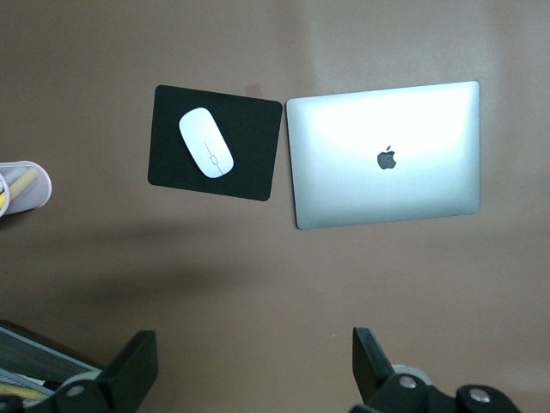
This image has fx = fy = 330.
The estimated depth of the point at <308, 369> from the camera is 603 millimeters.
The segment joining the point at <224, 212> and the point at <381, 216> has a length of 260 millimeters.
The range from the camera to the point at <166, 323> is 595 millimeters.
